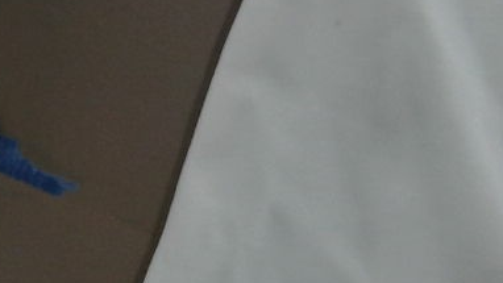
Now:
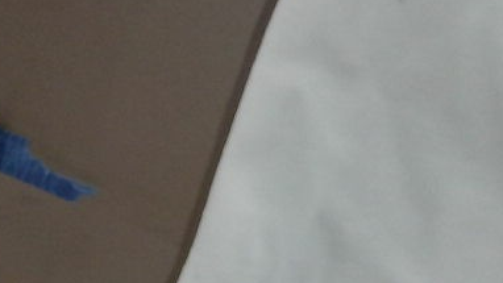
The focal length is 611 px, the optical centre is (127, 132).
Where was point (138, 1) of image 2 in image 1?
[114, 23]
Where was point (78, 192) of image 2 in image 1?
[62, 188]
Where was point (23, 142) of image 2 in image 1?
[13, 144]
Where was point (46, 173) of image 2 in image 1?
[34, 171]
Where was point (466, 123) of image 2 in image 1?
[394, 127]
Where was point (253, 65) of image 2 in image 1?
[213, 77]
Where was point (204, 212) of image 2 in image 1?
[172, 205]
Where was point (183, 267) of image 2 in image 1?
[153, 253]
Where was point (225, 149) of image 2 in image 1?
[189, 150]
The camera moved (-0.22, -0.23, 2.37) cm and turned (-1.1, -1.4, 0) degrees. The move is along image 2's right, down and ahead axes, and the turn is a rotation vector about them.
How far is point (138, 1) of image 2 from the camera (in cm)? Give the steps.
Same point in image 1: (114, 23)
Lens distortion: small
With the camera's turn undone = (114, 23) rotated by (1.1, 1.4, 0) degrees = (129, 11)
Disparity in y = 11 - 1 = 10 px
Pixels from centre = 11 - 132 = -121 px
Depth = (focal length * move down - pixels from centre * move ahead) / disparity = (611 * (-0.23) - (-121) * 2.37) / 10 = (-140.53 - (-286.77)) / 10 = 146.24 / 10 = 14.6 cm
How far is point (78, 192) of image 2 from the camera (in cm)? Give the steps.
Same point in image 1: (62, 188)
Lens distortion: small
With the camera's turn undone = (62, 188) rotated by (1.1, 1.4, 0) degrees = (77, 176)
Disparity in y = 176 - 192 = -16 px
Pixels from centre = 176 - 132 = 44 px
Depth = (focal length * move down - pixels from centre * move ahead) / disparity = (611 * (-0.23) - 44 * 2.37) / (-16) = (-140.53 - 104.28) / (-16) = -244.81 / (-16) = 15.3 cm
